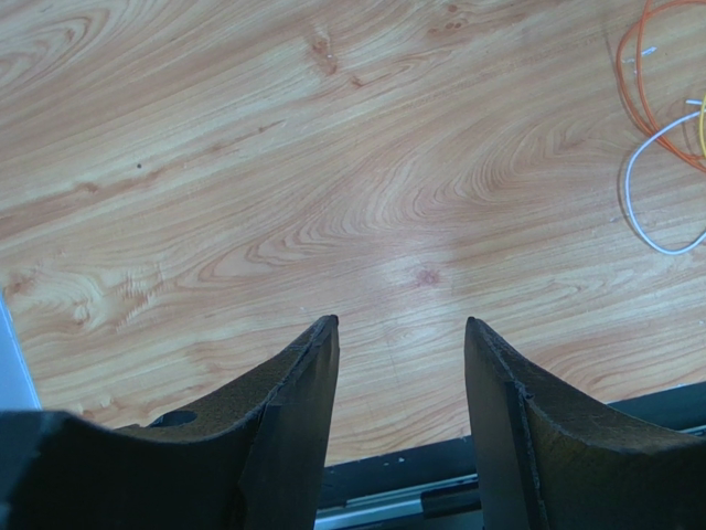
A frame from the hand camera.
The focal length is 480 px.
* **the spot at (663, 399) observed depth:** 0.30 metres
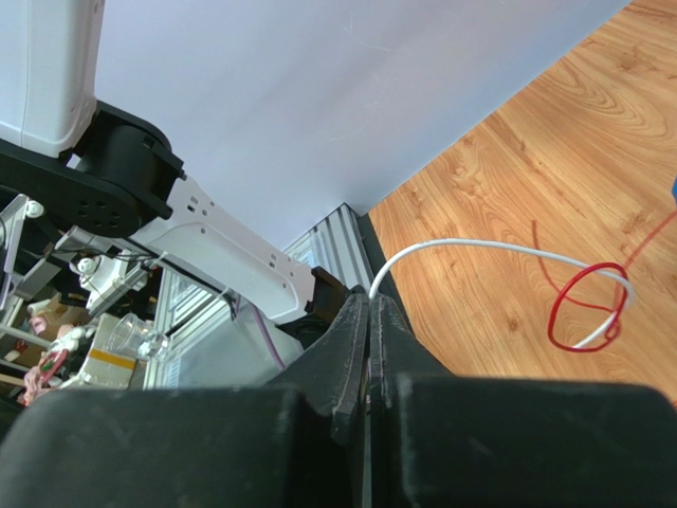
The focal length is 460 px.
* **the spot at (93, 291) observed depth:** 1.41 metres
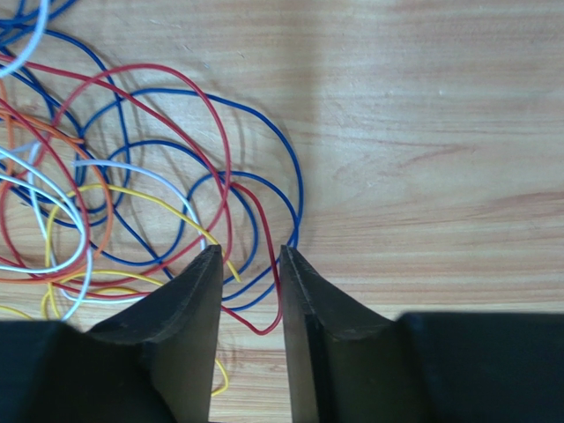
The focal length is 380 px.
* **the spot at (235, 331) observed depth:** 0.21 metres
